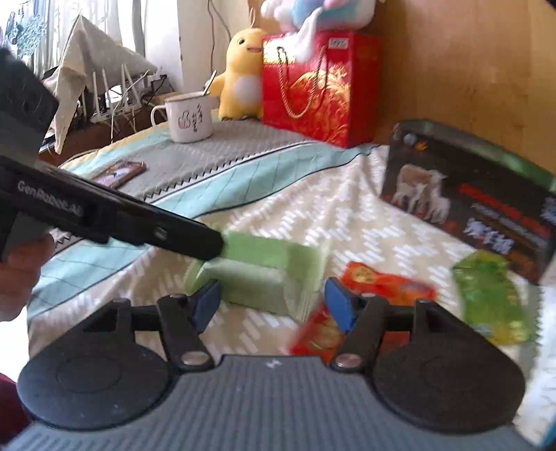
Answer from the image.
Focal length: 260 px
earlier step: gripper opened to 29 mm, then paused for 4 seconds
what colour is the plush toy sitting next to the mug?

it's yellow.

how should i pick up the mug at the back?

hold it by the handle or around its sides and keep it upright in case there's something in it.

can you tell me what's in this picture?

a black gripper is over a patterned cloth with a few small green and red packets, a dark box, a mug, a red box and some plush toys around it.

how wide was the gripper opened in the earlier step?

29 mm

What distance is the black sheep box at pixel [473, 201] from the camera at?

0.177 meters

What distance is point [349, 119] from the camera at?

0.373 meters

